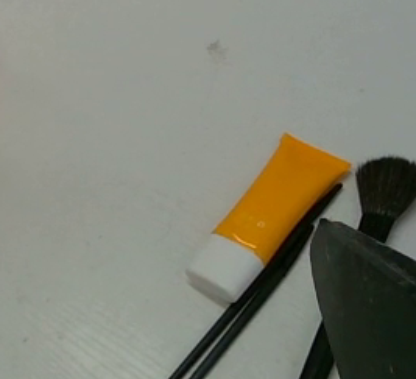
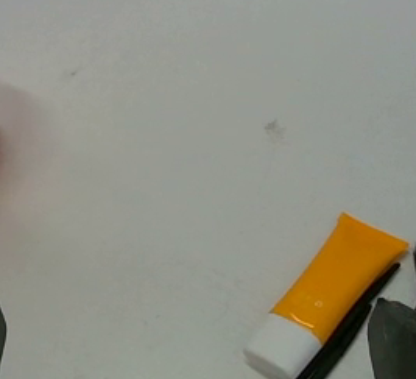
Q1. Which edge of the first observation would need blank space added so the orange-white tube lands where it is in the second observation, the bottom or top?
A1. Top.

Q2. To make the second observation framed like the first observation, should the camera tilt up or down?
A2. Down.

